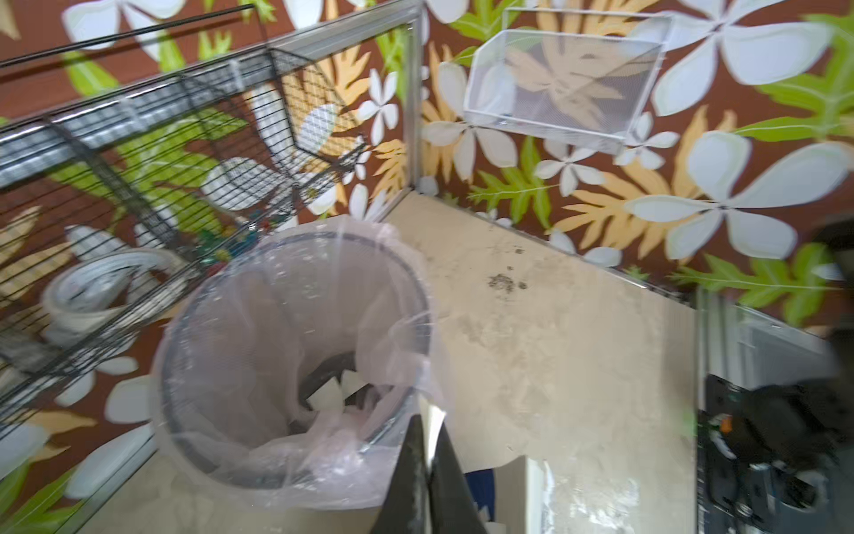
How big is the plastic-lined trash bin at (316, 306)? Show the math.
Real span ≈ 24.7 cm
Edges: (291, 505), (304, 225)
Span in the image = √((304 − 291)² + (505 − 225)²) = 280 px
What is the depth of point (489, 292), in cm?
63.8
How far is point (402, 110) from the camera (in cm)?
73.2
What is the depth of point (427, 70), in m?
0.68
